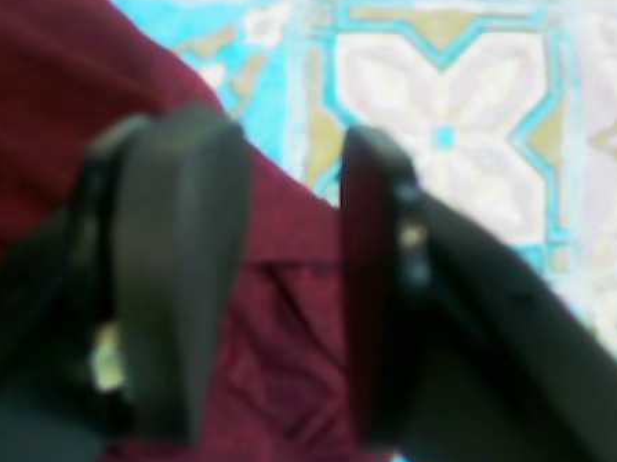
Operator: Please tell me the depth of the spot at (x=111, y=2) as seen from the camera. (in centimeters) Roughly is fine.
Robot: Roughly 21 centimeters.
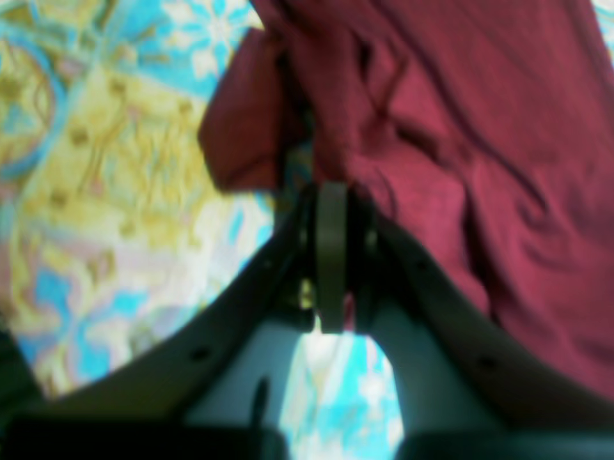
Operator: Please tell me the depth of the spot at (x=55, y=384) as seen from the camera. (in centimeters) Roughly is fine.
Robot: Roughly 17 centimeters.
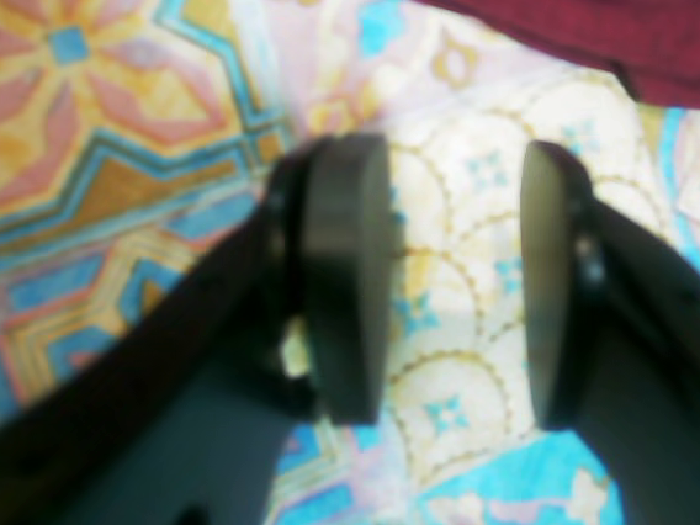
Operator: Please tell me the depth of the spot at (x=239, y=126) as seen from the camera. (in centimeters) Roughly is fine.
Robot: Roughly 17 centimeters.
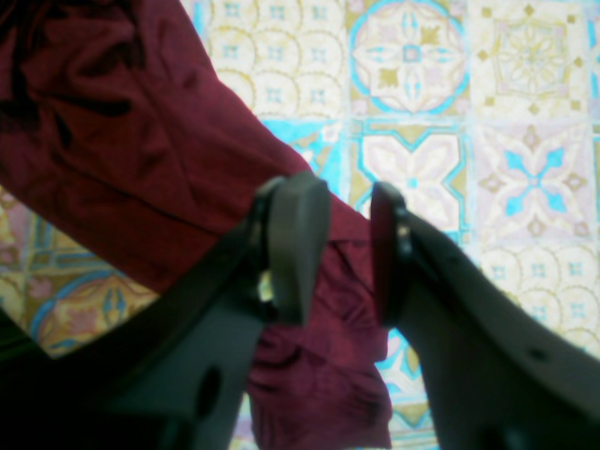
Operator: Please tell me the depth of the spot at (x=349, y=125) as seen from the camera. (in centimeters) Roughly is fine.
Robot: Roughly 22 centimeters.
